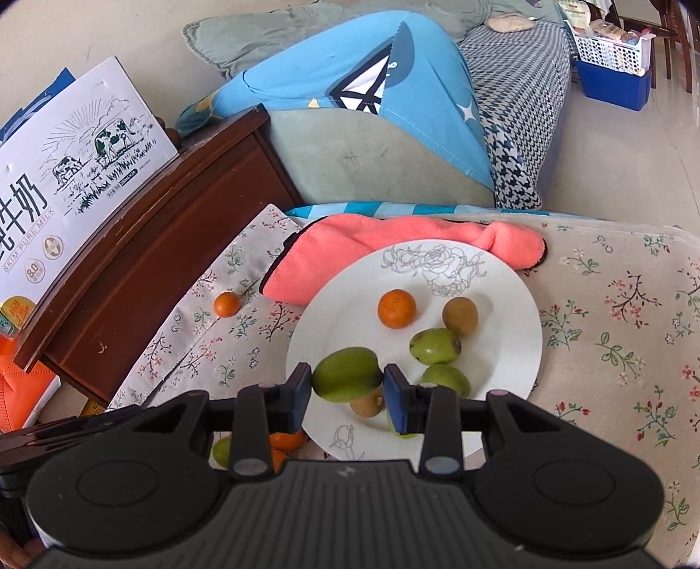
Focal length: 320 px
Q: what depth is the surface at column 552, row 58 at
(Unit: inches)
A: 27.2
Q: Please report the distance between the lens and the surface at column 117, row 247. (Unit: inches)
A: 12.6
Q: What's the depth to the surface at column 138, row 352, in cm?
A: 37.4
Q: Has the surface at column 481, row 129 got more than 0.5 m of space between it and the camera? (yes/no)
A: No
